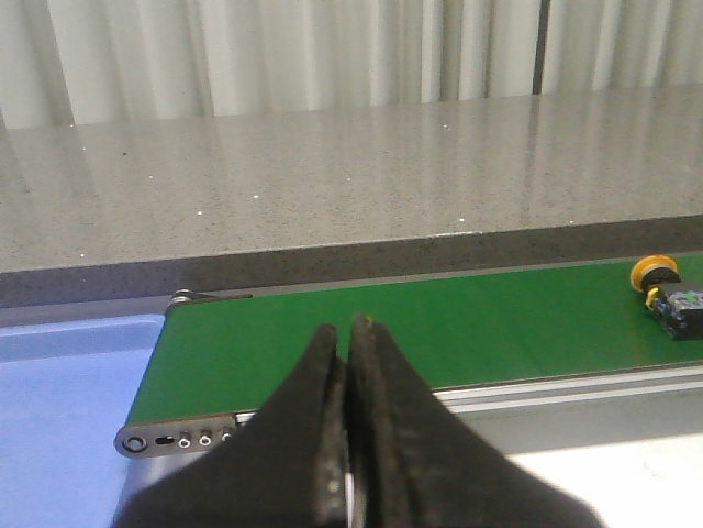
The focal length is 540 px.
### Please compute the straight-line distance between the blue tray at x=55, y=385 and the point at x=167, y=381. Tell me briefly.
About 18 cm, straight-line.

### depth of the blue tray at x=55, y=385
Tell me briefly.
Roughly 52 cm.

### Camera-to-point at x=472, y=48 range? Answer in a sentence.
I'd estimate 107 cm.

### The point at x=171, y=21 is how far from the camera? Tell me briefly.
102 cm or so.

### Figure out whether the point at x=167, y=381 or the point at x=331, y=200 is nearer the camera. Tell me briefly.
The point at x=167, y=381.

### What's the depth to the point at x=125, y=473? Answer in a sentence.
Its depth is about 41 cm.

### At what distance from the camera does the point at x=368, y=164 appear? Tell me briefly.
Roughly 79 cm.

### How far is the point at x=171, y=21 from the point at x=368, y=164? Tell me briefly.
Approximately 53 cm.

